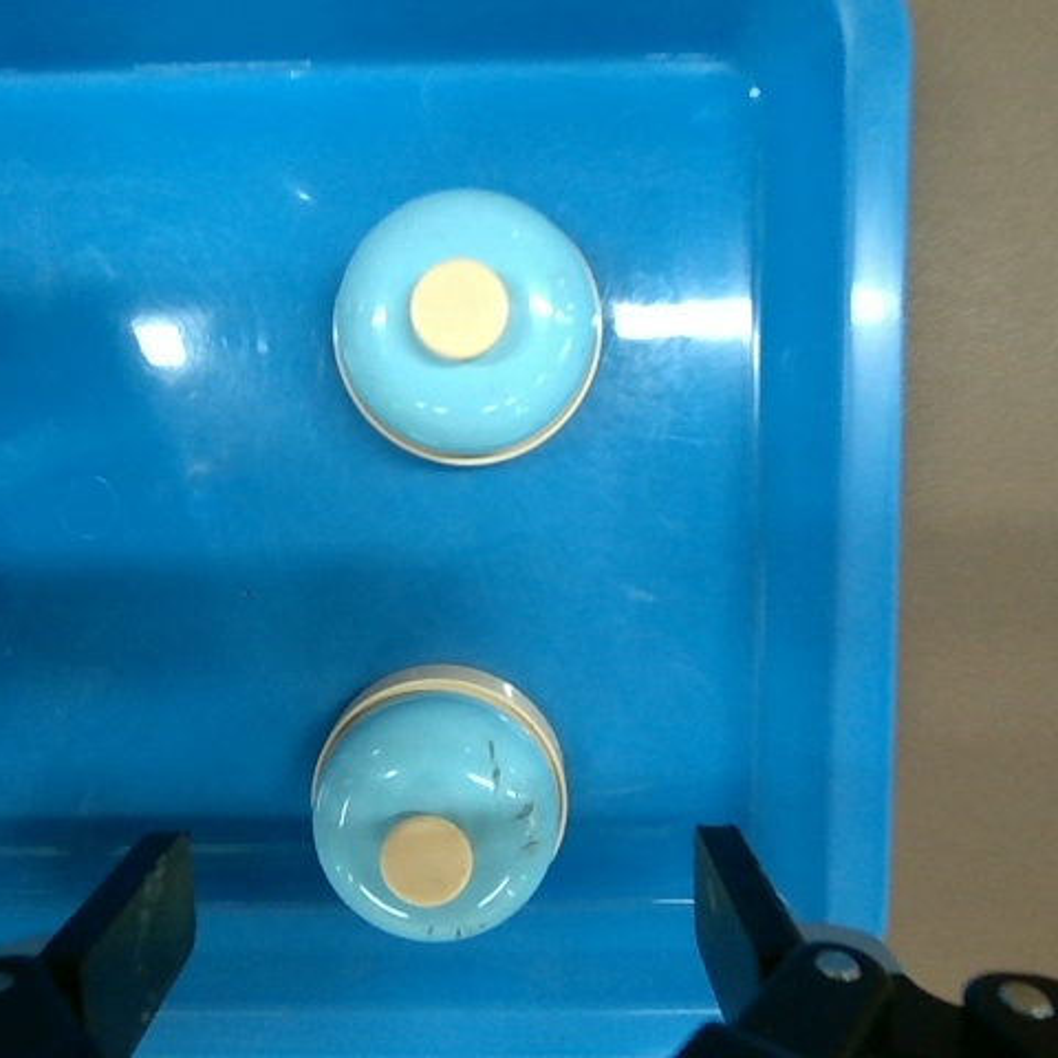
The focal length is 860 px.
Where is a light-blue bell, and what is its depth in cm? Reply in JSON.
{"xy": [437, 807], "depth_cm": 18.5}
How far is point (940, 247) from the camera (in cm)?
21.2
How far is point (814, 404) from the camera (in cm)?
19.3
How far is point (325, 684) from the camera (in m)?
0.223
